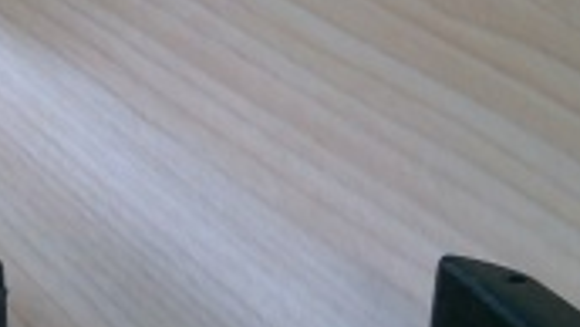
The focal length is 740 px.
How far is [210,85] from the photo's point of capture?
0.147 m

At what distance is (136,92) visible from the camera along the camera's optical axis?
0.141 meters

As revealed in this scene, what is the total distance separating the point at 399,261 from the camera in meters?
0.136

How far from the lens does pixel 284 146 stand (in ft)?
0.469

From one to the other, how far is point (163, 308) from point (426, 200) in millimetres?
55

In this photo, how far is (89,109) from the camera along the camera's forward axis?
137 mm

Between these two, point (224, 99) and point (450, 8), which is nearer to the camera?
point (224, 99)

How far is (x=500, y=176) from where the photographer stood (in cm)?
15.1

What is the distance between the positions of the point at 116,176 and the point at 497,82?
0.272ft

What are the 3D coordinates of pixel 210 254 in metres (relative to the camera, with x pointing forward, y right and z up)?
(0.127, -0.014, -0.016)

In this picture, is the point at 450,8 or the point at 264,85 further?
the point at 450,8

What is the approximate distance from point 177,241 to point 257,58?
0.148 ft

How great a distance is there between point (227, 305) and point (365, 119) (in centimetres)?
5.0

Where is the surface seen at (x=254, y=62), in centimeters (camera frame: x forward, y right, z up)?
(15.2, -0.8, 2.0)

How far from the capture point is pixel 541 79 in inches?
6.63

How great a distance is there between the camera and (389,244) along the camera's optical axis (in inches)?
5.39

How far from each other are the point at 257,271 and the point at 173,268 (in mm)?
15

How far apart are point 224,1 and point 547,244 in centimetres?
8.0

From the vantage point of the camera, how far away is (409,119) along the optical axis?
0.505 feet

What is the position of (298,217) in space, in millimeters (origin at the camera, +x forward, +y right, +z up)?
(135, 1, -10)
